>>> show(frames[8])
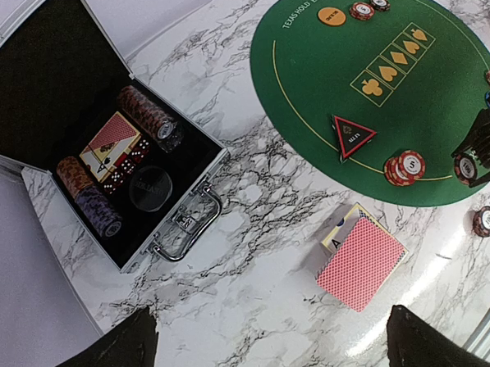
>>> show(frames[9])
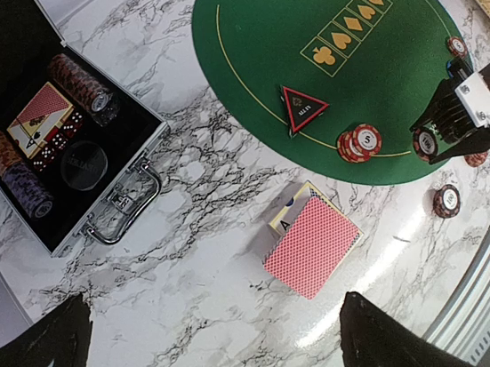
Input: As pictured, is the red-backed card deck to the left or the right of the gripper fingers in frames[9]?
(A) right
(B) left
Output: (A) right
